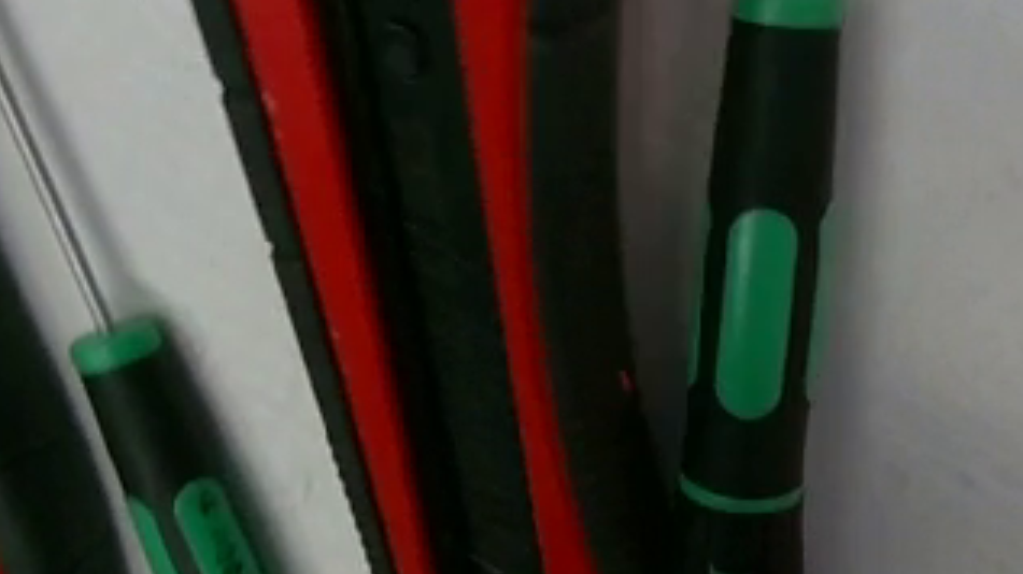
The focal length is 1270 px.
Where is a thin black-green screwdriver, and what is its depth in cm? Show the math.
Pixel: (169, 453)
Endpoints: (72, 355), (159, 320)
Span in pixels = √((159 - 72)² + (355 - 320)²) = 94 px
Physical span ≈ 1.0 cm
Distance = focal length × physical span / span in pixels = 1270 × 1.0 / 94 = 13.5 cm
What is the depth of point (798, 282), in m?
0.120
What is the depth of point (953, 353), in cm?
13.0
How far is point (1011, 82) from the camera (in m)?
0.117
